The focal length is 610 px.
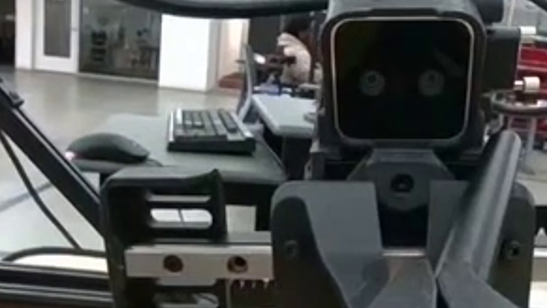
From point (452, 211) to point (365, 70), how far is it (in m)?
0.057

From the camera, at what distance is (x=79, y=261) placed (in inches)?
28.17

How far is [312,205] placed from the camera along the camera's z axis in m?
0.168

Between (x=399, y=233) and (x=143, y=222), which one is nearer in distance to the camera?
(x=399, y=233)

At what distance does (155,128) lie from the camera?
4.313ft

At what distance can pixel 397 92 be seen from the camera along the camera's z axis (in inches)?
7.74

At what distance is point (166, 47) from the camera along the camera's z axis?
500.2cm

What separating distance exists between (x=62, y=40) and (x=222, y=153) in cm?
432.4

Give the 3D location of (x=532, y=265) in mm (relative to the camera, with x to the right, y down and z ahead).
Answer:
(73, 31, 161)

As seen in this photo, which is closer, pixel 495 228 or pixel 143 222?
pixel 495 228

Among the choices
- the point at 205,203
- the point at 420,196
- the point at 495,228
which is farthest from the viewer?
the point at 205,203

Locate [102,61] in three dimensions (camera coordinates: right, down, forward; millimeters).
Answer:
(-1310, -723, 5089)

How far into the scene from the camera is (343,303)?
142 millimetres

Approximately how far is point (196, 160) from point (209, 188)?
882mm

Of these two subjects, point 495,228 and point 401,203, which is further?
point 401,203

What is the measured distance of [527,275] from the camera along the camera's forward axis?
6.31 inches

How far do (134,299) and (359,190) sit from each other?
0.090 metres

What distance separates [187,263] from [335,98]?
0.234 feet

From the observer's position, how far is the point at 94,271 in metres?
0.683

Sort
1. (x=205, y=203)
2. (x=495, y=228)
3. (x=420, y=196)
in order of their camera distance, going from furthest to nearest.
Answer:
1. (x=205, y=203)
2. (x=420, y=196)
3. (x=495, y=228)

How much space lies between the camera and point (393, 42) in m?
0.189

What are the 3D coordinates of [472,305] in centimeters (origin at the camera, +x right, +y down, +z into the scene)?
(2.7, 2.1, 8.1)

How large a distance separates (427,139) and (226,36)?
4.858 metres
